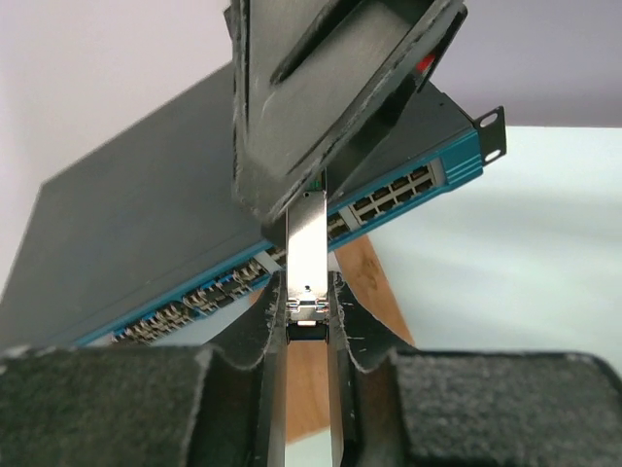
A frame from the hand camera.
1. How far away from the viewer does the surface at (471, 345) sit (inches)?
~18.0 inches
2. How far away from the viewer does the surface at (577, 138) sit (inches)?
~22.1 inches
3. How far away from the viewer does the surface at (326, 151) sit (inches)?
~4.4 inches
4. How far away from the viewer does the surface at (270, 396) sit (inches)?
~2.7 inches
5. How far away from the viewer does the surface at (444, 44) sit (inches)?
~5.8 inches
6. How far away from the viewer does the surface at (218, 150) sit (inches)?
~13.6 inches
